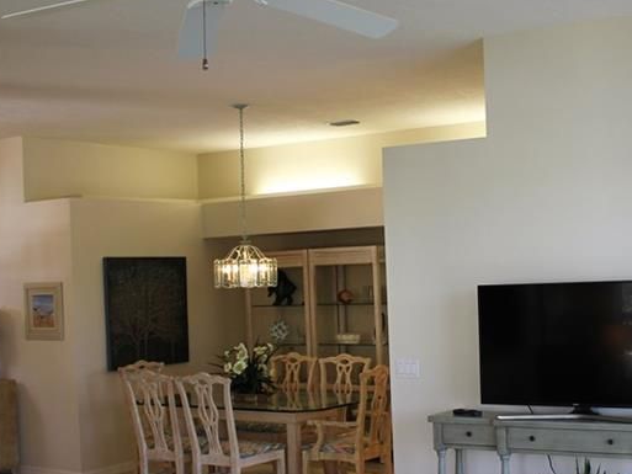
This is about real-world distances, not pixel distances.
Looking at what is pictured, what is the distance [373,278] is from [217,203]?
1722mm

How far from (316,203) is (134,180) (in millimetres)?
1811

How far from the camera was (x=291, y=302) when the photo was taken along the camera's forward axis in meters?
10.0

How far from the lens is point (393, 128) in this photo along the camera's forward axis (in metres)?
9.32

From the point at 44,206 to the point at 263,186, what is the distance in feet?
6.87

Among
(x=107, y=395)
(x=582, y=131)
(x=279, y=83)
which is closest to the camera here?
(x=582, y=131)

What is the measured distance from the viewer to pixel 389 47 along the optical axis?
19.9ft

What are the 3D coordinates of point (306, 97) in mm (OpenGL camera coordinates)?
(-65, 1004, -7673)

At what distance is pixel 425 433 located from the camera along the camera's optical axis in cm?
607

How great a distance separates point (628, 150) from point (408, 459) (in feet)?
7.21

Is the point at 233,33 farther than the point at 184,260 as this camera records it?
No

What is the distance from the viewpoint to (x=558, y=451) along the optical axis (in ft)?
17.1

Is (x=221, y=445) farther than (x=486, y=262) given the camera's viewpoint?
Yes

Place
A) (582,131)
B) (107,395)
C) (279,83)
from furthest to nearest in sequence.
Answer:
(107,395) > (279,83) > (582,131)

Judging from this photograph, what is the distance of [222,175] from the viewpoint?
10499 mm

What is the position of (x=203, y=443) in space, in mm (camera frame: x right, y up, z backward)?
(-791, -1476, -7625)

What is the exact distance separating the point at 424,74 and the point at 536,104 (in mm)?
1342

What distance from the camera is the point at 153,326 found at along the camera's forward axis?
953cm

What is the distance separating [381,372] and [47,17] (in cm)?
358

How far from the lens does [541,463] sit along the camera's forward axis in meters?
5.61

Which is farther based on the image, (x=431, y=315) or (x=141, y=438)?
(x=141, y=438)

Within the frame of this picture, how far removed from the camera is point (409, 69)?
6.71m

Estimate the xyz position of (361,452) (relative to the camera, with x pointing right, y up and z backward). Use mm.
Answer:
(313, -1476, -7201)
